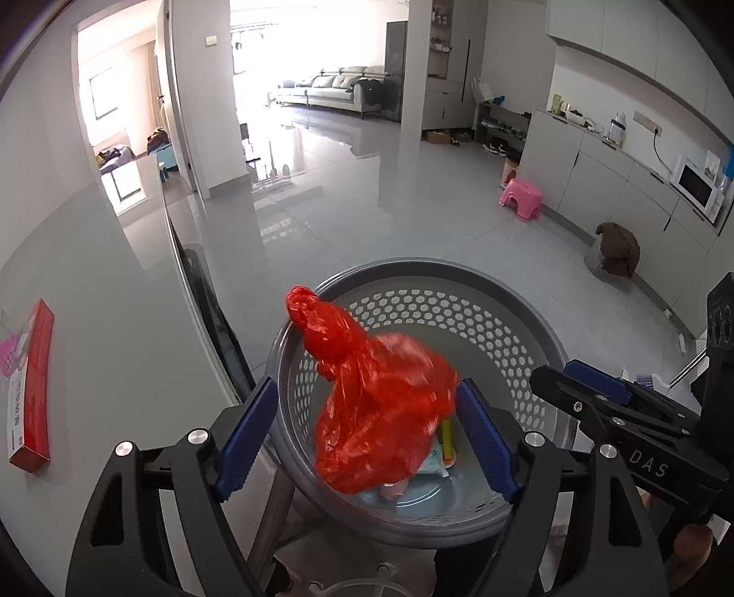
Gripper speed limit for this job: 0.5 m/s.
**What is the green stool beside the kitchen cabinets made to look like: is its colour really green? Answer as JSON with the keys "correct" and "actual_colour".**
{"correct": false, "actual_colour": "pink"}

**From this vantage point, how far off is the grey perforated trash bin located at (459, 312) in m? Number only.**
0.3

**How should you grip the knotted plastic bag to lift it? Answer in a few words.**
Pinch the gathered top gently.

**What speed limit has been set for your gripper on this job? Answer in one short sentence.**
The gripper speed limit is 0.5 m/s.

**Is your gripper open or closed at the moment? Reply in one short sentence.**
My gripper is open, with its fingers spread apart.

